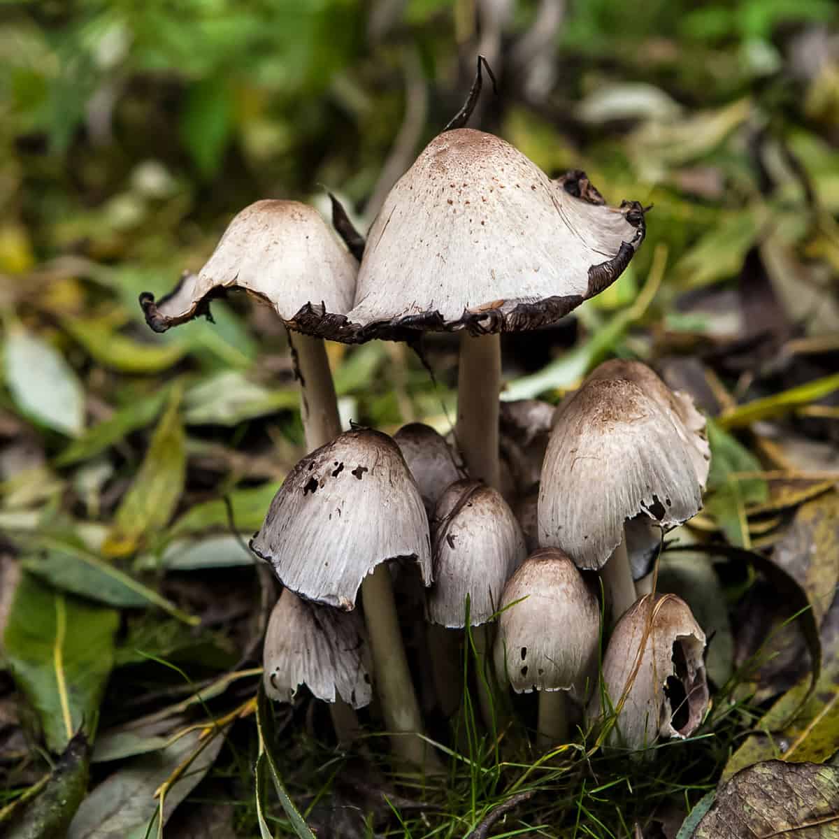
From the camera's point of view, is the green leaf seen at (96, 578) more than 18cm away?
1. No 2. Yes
2
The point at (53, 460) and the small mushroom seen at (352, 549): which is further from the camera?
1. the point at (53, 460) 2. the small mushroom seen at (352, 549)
1
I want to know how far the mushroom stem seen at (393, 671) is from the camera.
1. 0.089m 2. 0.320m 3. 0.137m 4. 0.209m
2
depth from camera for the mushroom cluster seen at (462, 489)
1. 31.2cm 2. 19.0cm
1
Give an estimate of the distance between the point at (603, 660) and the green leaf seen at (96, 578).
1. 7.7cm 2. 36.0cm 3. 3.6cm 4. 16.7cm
4
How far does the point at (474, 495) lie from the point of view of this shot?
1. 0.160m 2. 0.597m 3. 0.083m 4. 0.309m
4
